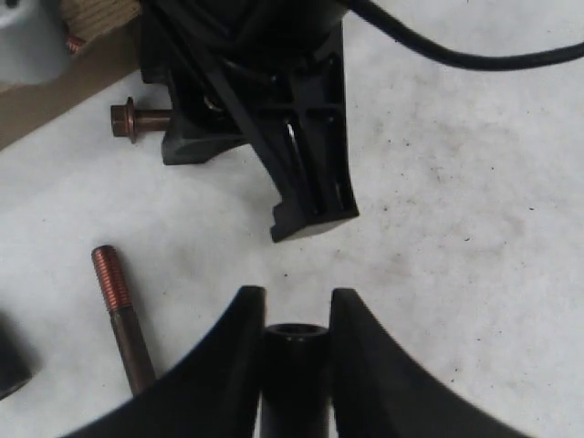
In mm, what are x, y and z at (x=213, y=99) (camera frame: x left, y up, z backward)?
(24, 31, -138)

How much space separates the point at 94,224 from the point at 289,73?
0.115m

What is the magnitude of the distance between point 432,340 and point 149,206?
0.142m

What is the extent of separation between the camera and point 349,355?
8.9 centimetres

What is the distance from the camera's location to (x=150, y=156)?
0.683 ft

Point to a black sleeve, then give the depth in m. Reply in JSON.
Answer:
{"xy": [295, 370], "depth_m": 0.104}

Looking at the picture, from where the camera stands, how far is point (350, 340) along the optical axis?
89 mm

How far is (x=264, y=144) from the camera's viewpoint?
123 millimetres

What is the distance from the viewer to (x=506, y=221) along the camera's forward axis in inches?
9.17

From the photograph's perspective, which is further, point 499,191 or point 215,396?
point 499,191

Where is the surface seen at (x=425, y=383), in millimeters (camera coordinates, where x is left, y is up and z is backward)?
(-22, -30, -74)

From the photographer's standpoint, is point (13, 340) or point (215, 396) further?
point (13, 340)

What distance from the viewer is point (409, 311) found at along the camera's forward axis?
0.687ft

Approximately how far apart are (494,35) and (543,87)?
0.042 m

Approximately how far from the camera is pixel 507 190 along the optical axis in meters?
0.238

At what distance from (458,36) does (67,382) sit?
262 millimetres

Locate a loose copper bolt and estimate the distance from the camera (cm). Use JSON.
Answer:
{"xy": [123, 318], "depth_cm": 17.6}

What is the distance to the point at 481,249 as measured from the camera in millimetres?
225

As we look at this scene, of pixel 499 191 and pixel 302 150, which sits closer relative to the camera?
pixel 302 150
